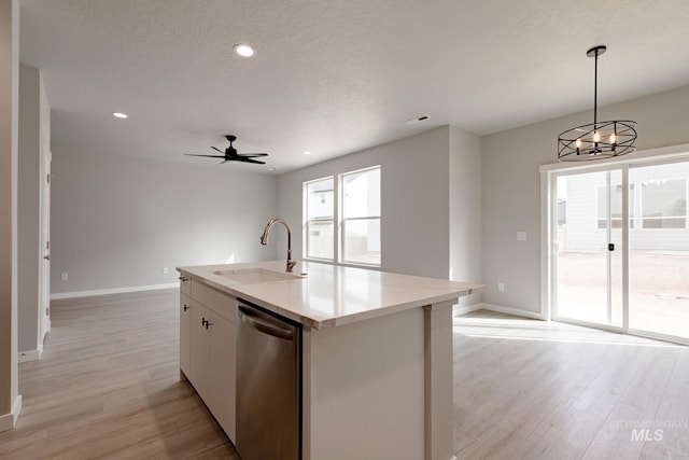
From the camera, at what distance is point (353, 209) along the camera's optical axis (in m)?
6.19

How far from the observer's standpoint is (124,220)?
6.14 meters

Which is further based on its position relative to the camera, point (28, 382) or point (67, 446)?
point (28, 382)

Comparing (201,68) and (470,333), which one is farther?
(470,333)

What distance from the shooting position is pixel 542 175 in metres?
4.16

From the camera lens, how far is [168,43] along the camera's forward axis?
243 cm

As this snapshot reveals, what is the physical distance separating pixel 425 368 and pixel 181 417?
1.61m

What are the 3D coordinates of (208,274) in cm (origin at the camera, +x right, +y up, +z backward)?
(-92, -30, -211)

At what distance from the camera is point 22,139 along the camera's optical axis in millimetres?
2752

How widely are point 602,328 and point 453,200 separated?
2.31 m

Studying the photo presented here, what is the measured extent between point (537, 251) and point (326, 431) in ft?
13.3

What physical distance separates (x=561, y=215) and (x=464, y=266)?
1.39 meters

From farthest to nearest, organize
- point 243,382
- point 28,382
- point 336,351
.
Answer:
1. point 28,382
2. point 243,382
3. point 336,351

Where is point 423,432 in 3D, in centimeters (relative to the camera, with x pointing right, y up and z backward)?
(37, -95, -147)

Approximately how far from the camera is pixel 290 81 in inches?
121

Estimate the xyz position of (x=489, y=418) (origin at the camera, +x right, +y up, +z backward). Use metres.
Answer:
(0.92, -1.20, -2.00)

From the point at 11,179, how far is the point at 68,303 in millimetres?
4501

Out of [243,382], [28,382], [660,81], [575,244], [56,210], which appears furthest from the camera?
[56,210]

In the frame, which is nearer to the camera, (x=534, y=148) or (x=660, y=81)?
(x=660, y=81)

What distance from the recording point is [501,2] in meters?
2.01

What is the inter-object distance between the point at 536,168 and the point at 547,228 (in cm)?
82

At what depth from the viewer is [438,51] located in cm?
255

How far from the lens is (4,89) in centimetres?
182
